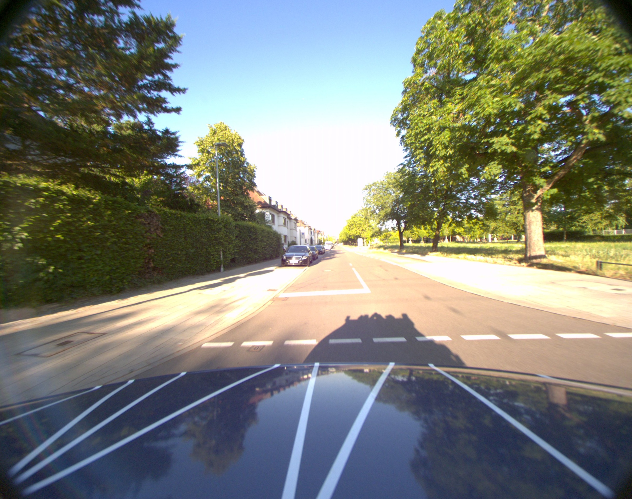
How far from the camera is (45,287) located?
4861 millimetres

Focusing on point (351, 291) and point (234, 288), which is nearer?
point (351, 291)

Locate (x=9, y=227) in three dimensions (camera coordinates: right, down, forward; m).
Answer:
(-5.93, -0.47, 4.28)

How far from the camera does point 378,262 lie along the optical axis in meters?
16.2

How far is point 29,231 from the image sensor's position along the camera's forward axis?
14.8 ft

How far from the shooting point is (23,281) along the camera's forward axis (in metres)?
4.59

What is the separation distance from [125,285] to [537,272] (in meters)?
14.5

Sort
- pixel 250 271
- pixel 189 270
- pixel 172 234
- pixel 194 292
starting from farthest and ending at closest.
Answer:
pixel 250 271 > pixel 189 270 > pixel 172 234 > pixel 194 292

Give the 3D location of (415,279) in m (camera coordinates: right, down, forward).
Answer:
(3.96, 1.10, 8.94)

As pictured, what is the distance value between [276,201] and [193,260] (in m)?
29.7

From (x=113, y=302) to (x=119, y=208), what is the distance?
2.74 meters

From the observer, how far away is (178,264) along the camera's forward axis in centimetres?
894

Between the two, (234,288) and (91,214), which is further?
(234,288)

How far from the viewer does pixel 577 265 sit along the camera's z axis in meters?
8.61

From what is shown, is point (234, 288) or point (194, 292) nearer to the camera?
point (194, 292)

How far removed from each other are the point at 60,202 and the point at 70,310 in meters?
2.62

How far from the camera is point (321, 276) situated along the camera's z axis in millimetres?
11460

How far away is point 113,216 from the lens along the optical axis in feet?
20.3

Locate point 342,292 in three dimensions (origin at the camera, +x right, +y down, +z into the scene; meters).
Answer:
(0.86, 1.37, 7.52)

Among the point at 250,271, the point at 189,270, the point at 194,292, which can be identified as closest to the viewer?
the point at 194,292

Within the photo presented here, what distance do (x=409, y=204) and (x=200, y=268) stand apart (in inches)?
610

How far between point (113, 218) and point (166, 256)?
2.30 m

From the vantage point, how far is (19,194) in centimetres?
438
